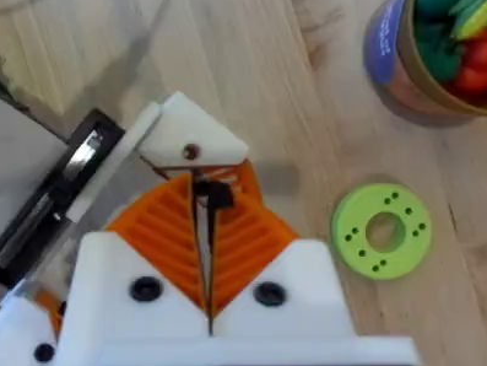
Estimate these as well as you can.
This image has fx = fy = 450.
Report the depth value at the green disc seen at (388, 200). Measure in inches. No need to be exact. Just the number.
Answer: 16
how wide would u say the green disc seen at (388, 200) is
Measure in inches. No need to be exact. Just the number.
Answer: 4
